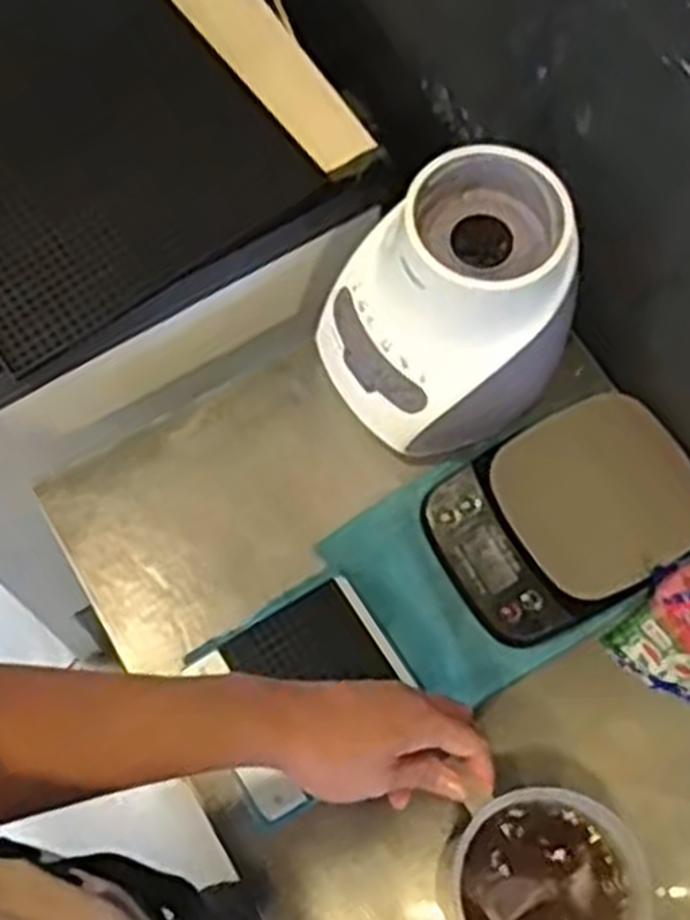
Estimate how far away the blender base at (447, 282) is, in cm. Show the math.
Opposite edges: (561, 180), (360, 422)
Real span ≈ 23.5 cm
Span in the image = √((561 - 360)² + (422 - 180)²) = 315 px
Focal length ≈ 1020 px
Depth = focal length × real span / span in the image = 1020 × 23.5 / 315 = 76.1 cm
